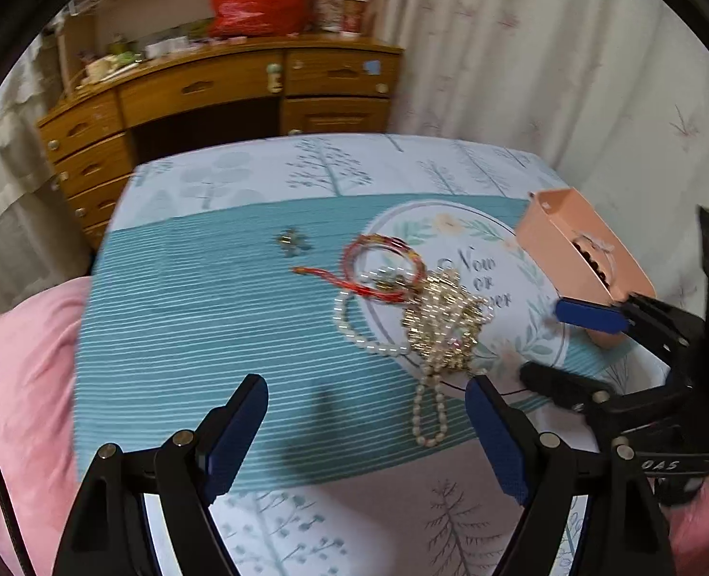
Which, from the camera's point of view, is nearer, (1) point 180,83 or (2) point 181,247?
(2) point 181,247

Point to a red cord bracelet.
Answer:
(381,271)

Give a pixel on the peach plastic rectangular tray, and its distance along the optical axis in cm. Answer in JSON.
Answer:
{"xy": [551, 245], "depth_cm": 23.4}

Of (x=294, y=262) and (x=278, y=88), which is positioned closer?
(x=294, y=262)

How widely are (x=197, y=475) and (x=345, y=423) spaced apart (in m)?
0.107

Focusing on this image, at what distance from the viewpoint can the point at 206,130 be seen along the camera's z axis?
0.713 metres

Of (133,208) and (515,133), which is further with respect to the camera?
(515,133)

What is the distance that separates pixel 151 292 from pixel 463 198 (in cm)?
31.5

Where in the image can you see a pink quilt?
(25, 389)

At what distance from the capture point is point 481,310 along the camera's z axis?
21.5cm

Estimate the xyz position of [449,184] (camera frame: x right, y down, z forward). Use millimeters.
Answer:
(109, -121, 314)

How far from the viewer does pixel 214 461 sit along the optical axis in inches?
2.56

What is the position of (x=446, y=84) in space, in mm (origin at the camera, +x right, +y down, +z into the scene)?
(224, -512, 585)

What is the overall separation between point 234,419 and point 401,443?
0.107m

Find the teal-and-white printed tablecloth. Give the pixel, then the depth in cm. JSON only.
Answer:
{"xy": [183, 321], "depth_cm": 17.9}

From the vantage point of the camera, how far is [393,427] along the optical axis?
15.8 cm

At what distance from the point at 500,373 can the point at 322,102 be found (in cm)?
86.7

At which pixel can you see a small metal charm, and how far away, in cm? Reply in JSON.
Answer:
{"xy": [292, 242], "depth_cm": 22.3}

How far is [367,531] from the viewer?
120mm

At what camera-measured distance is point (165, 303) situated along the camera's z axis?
0.185m

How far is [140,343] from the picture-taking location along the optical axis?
0.165m

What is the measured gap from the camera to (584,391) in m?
0.101
